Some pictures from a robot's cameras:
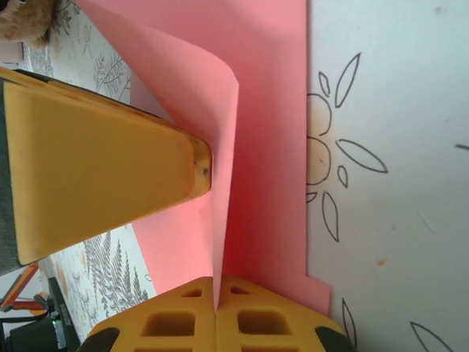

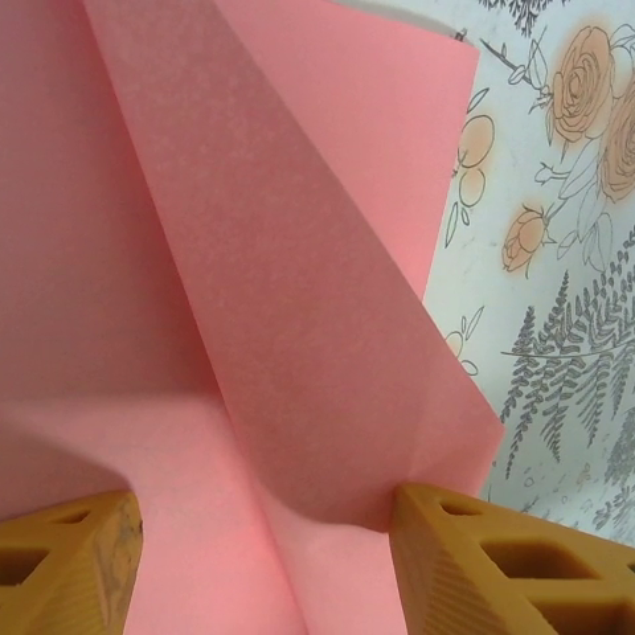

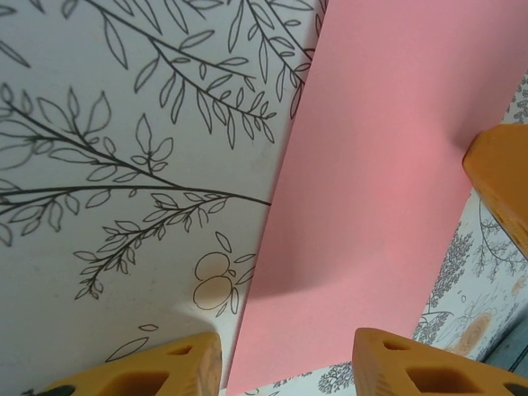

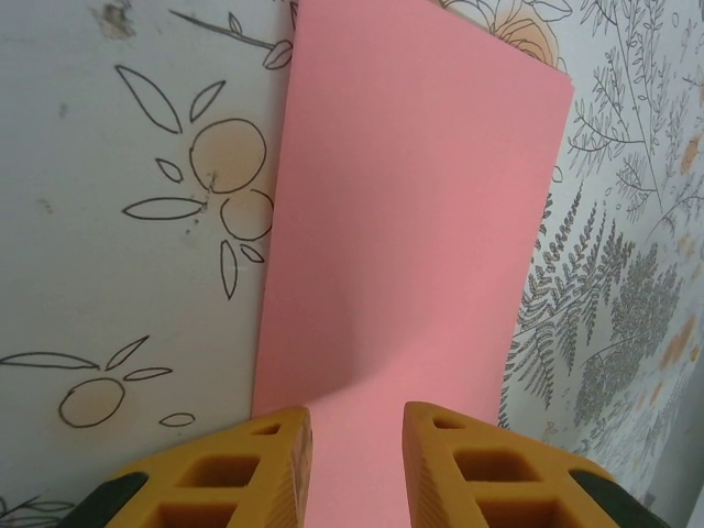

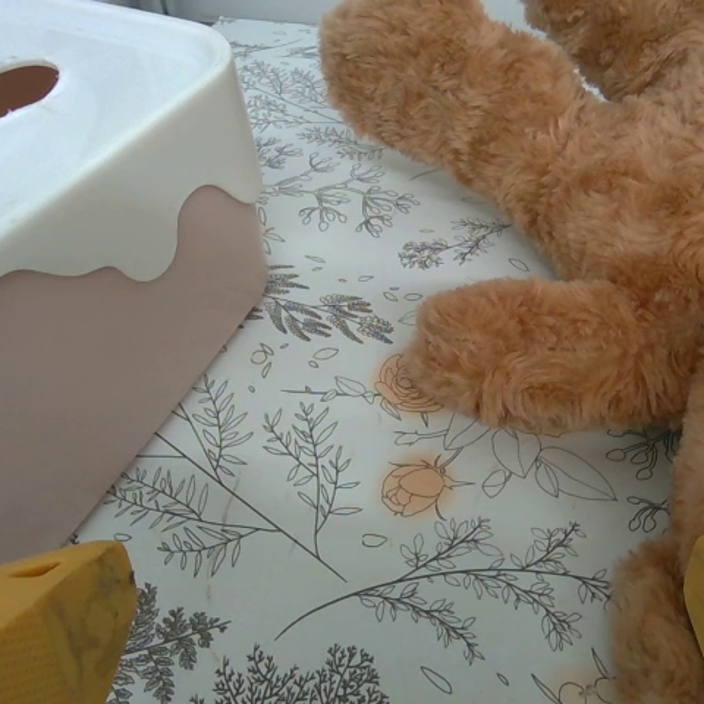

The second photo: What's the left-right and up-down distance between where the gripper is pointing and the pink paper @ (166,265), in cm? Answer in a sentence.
Translate 1.5 cm to the left and 4.5 cm up.
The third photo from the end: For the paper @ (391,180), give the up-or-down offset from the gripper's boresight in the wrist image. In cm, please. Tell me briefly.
3.5 cm up in the tool frame.
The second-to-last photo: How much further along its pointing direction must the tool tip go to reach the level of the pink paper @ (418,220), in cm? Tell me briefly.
2.5 cm in the pointing direction.
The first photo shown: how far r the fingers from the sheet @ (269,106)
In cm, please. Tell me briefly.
5.6 cm, roughly.
